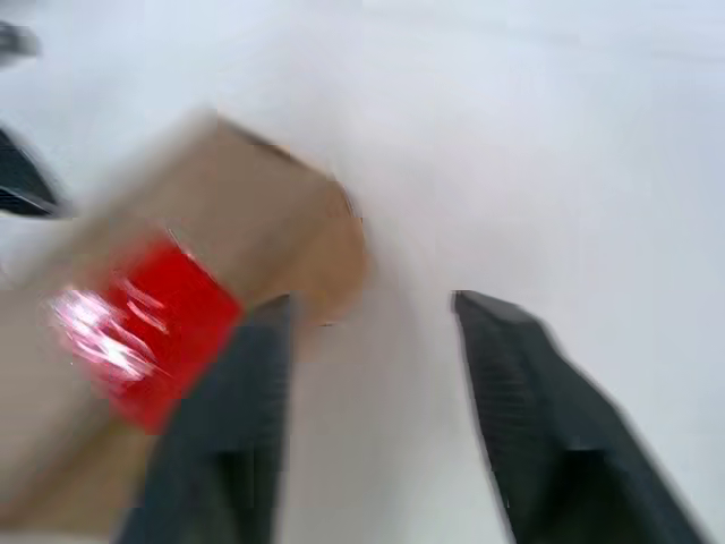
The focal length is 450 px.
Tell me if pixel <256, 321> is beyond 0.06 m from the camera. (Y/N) Y
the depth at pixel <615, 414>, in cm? 6.3 cm
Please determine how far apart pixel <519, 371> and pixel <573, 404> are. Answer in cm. 0.9 cm
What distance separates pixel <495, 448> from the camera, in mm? 79 mm
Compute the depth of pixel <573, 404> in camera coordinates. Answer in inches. 2.4 in
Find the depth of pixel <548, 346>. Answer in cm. 7.1 cm
